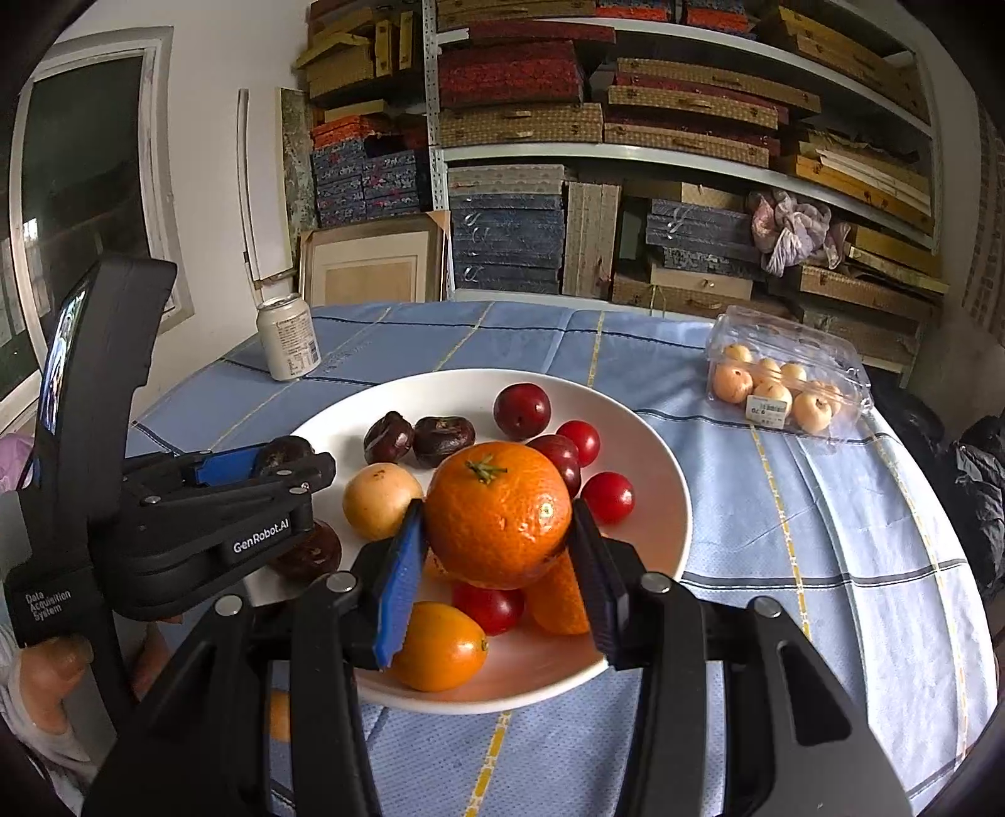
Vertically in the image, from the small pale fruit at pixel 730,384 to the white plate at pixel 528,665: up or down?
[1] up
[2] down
[2]
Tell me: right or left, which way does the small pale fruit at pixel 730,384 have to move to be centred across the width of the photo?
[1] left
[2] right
[1]
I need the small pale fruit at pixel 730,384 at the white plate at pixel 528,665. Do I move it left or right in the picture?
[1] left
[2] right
[1]
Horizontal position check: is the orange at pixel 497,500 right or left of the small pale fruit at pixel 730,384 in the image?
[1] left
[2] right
[1]
